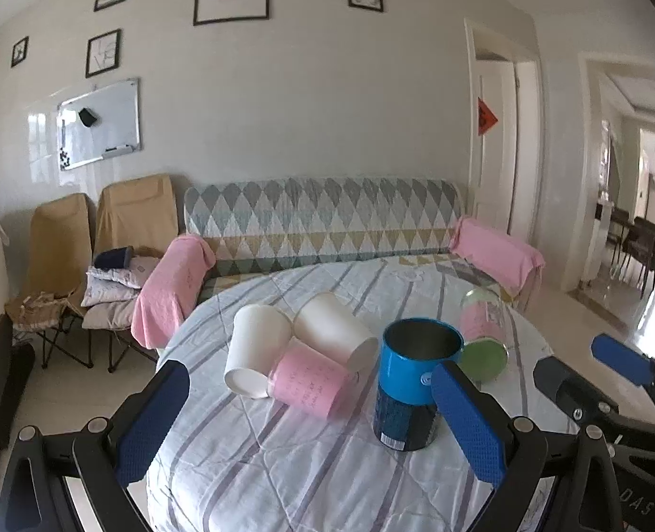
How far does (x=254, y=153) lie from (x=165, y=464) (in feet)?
4.801

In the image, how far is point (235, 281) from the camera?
4.213ft

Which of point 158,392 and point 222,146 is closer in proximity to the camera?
point 158,392

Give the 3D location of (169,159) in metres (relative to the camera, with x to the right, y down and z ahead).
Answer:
(-0.815, -0.569, 1.300)

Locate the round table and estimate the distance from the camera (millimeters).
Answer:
(314, 488), 181 millimeters

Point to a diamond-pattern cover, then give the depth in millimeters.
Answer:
[324, 221], 1430 millimeters

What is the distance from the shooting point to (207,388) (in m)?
0.279

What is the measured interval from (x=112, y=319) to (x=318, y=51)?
166.2 cm

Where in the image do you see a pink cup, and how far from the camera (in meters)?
(310,383), 0.239 meters

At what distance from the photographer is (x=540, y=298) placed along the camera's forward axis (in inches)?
73.14

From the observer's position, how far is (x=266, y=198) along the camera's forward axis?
1375mm

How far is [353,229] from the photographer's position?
1.471 metres

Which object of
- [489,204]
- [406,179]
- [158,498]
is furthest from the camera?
[489,204]

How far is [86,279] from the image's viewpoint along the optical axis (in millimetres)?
1074

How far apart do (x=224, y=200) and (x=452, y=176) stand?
4.668 ft

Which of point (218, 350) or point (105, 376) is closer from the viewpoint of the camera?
point (218, 350)

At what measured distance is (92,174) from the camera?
1182 mm

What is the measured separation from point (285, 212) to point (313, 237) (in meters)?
0.184

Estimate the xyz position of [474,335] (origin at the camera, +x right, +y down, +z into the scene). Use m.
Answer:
(0.161, 0.074, 0.283)

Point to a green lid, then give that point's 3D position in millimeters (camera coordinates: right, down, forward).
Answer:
[483, 361], at (174, 103, 279)

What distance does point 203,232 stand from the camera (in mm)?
1281
